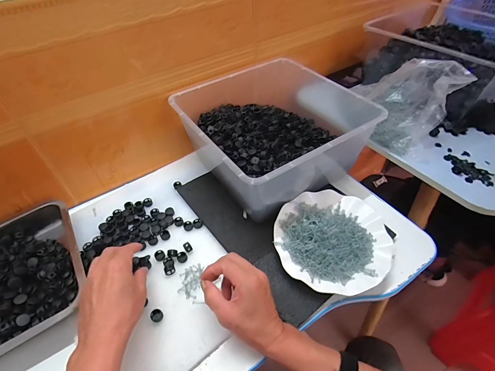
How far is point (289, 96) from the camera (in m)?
0.516
